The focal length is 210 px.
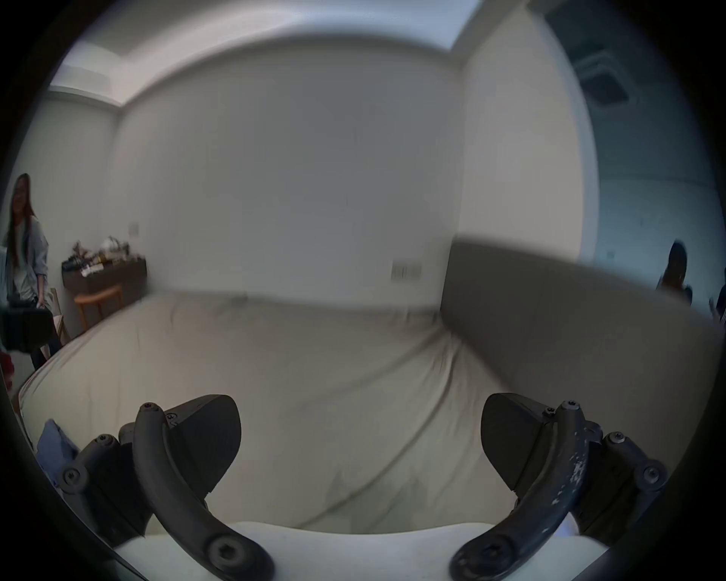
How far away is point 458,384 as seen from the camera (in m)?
0.695

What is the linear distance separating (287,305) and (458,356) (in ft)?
3.283

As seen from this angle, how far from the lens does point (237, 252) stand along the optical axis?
3.808ft

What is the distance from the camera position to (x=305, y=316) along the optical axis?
1.157 meters

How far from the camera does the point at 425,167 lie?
1100 mm

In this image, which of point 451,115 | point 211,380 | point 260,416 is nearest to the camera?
point 260,416

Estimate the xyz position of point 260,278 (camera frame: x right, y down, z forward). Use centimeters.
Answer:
(-62.4, -7.5, 121.6)

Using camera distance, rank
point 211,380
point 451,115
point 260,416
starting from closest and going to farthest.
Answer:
point 260,416 < point 211,380 < point 451,115

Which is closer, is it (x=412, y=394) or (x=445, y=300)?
(x=412, y=394)

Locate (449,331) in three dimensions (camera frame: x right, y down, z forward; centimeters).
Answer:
(46.6, 21.7, 108.7)

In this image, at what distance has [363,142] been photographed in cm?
104.5

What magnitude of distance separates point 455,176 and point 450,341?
97.4cm

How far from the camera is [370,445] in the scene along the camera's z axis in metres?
0.439

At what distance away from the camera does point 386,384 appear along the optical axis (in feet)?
2.247

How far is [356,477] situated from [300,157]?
1.398m

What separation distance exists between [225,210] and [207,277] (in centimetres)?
45.5

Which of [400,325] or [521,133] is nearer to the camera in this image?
[521,133]

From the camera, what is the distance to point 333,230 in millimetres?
1171

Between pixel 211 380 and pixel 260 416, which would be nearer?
pixel 260 416

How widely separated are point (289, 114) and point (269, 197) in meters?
0.550

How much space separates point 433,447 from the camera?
1.426 ft

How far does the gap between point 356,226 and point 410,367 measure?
795 mm

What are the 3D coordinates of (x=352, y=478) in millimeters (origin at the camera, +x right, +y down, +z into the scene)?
(-22, 402, 346)
